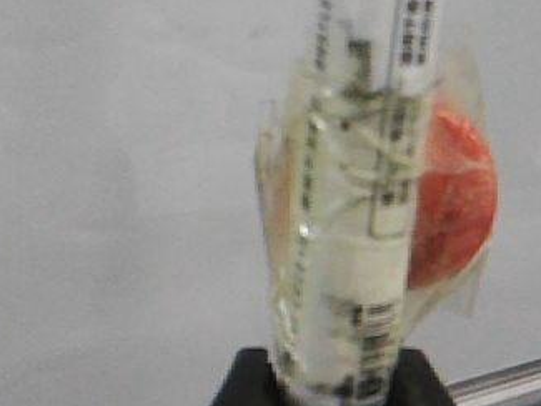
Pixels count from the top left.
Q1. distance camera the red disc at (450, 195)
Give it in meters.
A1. 0.130m

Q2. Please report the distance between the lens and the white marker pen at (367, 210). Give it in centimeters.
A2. 10.2cm

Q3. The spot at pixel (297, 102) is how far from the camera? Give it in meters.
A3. 0.101m

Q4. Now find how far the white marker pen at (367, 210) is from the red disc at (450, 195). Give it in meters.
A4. 0.033m

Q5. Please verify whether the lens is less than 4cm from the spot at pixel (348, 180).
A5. no

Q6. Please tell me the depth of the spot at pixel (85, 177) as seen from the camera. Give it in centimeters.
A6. 18.1cm

